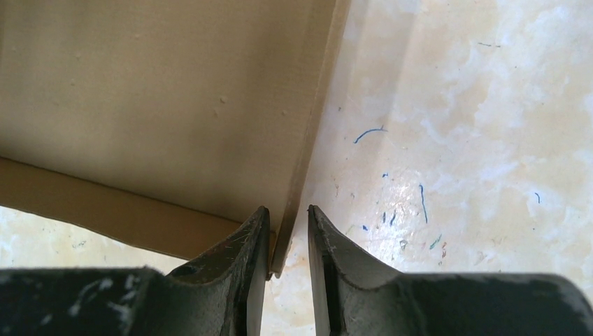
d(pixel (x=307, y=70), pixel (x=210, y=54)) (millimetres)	62
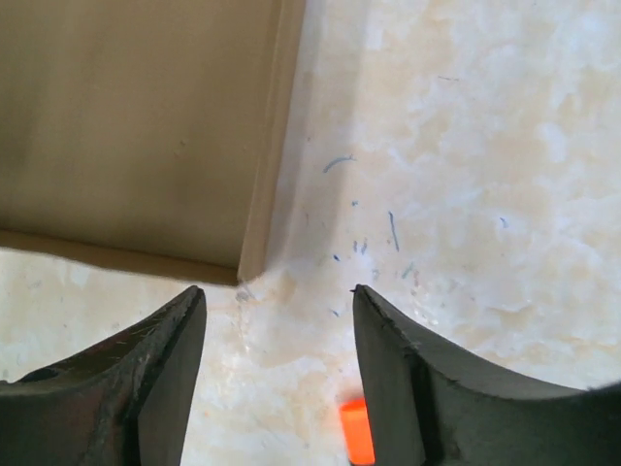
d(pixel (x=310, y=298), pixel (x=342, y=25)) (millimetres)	173
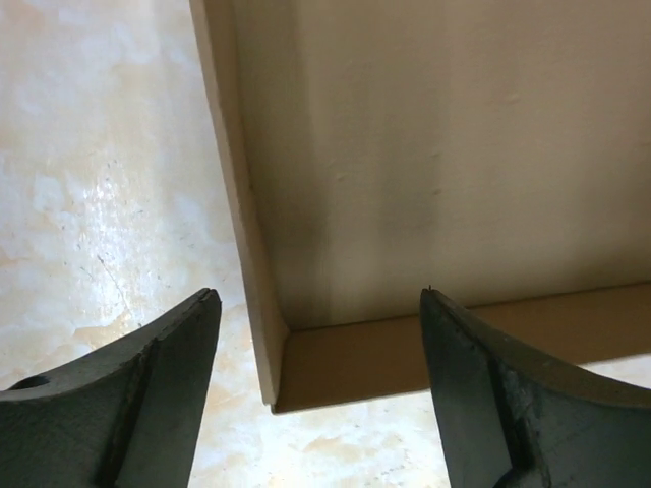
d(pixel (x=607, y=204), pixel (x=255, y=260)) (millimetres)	178
